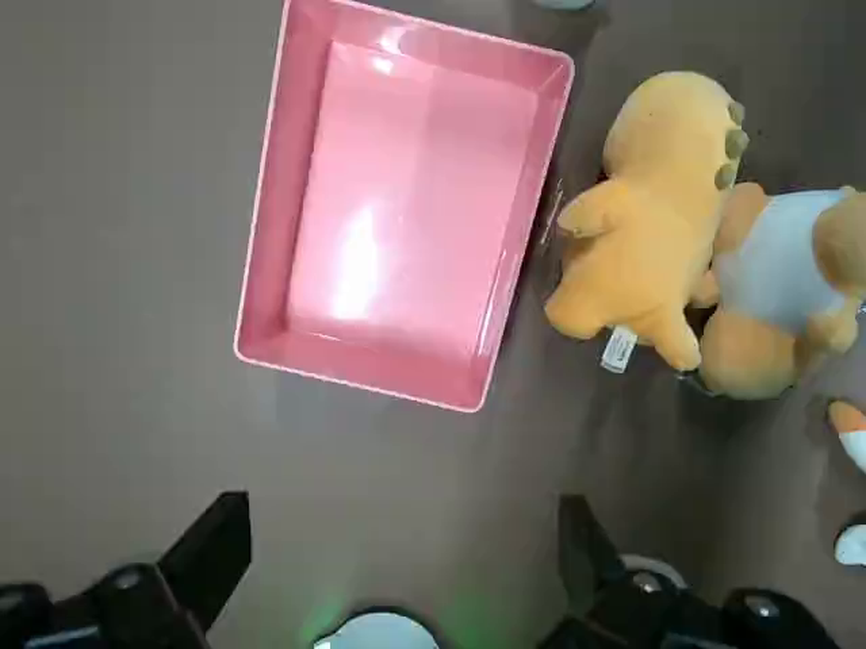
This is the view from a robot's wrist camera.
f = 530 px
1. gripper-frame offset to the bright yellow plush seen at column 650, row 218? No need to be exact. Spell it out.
right nineteen centimetres, up eleven centimetres, forward thirty-one centimetres
